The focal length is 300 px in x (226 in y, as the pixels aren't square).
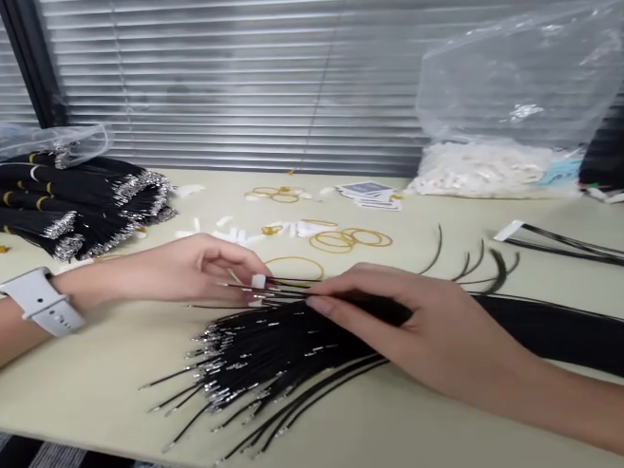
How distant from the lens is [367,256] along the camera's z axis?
346 millimetres

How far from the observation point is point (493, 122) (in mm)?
588

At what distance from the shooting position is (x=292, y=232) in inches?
14.25

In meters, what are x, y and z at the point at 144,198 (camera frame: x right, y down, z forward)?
(-0.200, -0.061, 0.329)

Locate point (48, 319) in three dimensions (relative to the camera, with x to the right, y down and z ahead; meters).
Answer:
(-0.139, 0.062, 0.123)

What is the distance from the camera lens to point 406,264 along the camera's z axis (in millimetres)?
345

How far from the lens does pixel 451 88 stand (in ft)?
1.717

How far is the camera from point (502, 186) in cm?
56.7

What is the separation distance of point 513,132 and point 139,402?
2.095ft

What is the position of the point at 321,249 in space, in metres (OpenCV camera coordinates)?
(0.007, 0.021, 0.342)

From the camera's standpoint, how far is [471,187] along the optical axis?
564mm

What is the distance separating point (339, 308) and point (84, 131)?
432 mm

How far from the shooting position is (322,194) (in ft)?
1.685

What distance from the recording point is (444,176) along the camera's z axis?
0.566m

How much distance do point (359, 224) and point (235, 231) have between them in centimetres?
15.9

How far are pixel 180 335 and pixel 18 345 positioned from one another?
99 mm
